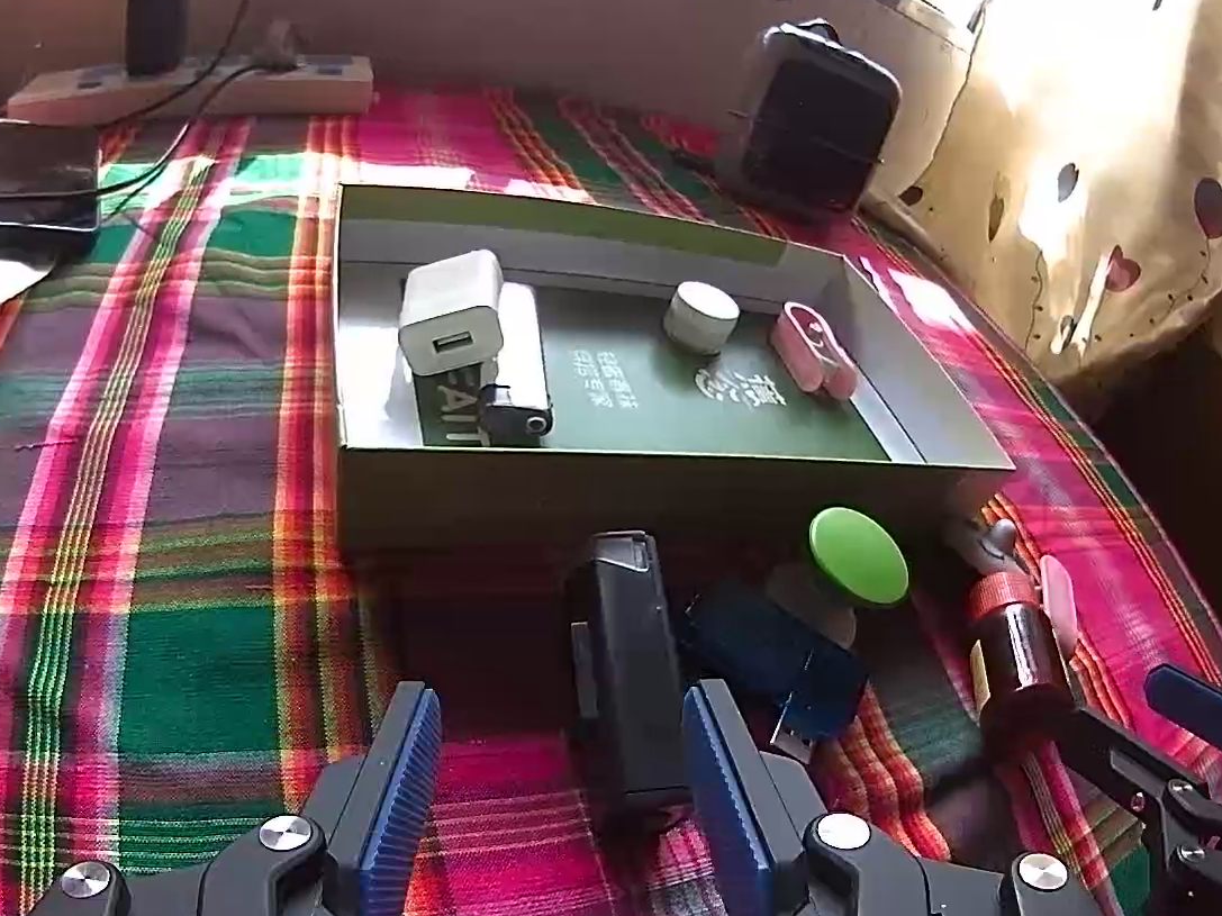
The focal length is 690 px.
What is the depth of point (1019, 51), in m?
0.442
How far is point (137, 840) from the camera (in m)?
0.111
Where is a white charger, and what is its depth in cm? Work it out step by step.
Position in the image: (454, 297)
Opposite edges: (399, 325), (499, 302)
Apparent span = sqrt((499 - 399)**2 + (325 - 302)**2) = 103 px
True span ~ 3.2 cm
Depth = focal length * true span / apparent span = 690 * 3.2 / 103 = 21.4 cm
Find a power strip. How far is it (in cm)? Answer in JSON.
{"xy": [329, 84], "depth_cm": 36.4}
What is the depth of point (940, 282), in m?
0.471
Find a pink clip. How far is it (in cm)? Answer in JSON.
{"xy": [804, 337], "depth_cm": 27.2}
